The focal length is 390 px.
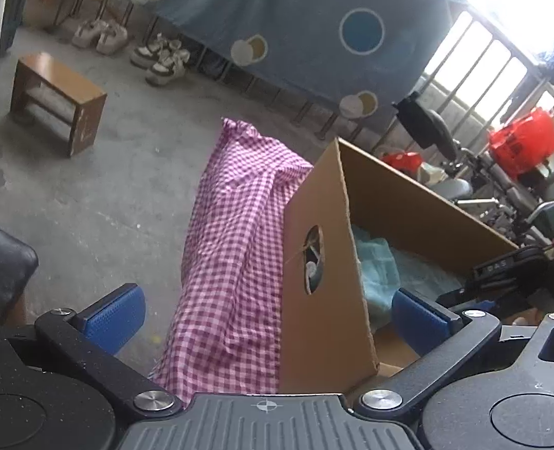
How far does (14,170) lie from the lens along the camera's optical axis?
831 millimetres

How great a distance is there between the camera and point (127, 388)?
0.06 m

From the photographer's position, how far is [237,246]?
34.8cm

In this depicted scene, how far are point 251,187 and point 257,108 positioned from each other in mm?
1475

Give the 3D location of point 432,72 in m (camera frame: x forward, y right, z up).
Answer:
(1.679, 0.769, 0.736)

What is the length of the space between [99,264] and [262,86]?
1301 millimetres

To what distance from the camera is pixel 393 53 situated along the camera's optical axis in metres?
1.59

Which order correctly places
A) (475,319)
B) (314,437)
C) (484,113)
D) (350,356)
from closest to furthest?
1. (314,437)
2. (475,319)
3. (350,356)
4. (484,113)

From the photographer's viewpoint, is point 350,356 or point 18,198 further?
point 18,198

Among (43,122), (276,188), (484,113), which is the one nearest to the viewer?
(276,188)

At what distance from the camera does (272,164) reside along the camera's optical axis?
508mm

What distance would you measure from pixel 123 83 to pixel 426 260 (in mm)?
1323

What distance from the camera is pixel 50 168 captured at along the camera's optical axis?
90.6cm

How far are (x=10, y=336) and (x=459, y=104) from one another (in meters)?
2.08

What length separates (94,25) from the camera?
1.42 meters

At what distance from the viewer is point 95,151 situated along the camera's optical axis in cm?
104.4

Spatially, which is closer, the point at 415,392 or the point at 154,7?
the point at 415,392

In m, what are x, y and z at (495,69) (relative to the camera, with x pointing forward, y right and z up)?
(1.625, 1.123, 0.775)

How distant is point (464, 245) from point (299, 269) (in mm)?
285

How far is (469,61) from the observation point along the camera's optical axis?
1.63 m

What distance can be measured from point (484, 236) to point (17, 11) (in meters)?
1.53

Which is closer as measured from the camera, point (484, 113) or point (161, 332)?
point (161, 332)

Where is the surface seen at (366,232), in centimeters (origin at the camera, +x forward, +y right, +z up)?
(47.7, 11.3, -1.0)
